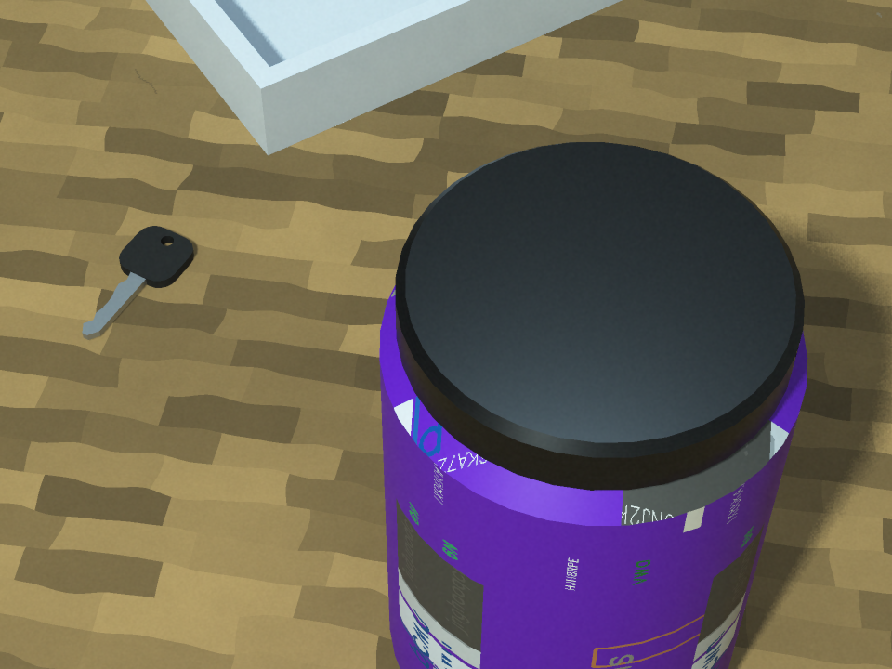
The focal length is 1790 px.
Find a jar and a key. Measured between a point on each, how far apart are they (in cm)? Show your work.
Jar: at (584, 413), depth ≈ 33.4 cm
Key: at (143, 270), depth ≈ 53.3 cm
Offset in the image plane ≈ 12.1 cm
Depth offset = 53.3 - 33.4 = 19.9 cm
Straight-line distance = √(offset in the image plane² + depth offset²) = √(12.1² + 19.9²) = 23.3 cm
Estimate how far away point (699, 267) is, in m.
0.36
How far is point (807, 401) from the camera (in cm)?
50.8
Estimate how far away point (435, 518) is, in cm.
36.7
